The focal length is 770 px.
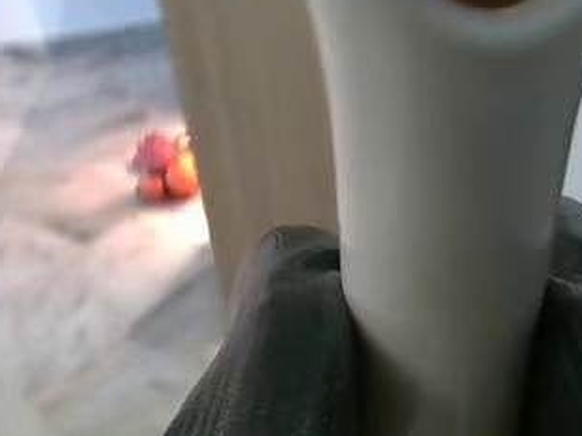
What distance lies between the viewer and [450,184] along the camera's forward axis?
0.205ft

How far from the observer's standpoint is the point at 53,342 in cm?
137.6

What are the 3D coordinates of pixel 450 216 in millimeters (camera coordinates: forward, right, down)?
(64, 14, 0)

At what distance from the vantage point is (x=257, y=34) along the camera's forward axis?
1.038 meters

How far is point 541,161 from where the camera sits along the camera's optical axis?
0.064m

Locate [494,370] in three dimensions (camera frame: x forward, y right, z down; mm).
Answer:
(74, 20, 15)

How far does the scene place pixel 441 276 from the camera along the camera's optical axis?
6.8 centimetres

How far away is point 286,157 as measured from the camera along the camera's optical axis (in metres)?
1.135

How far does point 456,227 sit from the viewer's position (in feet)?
0.213

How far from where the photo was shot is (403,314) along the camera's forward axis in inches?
2.79

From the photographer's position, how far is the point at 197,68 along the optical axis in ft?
3.456
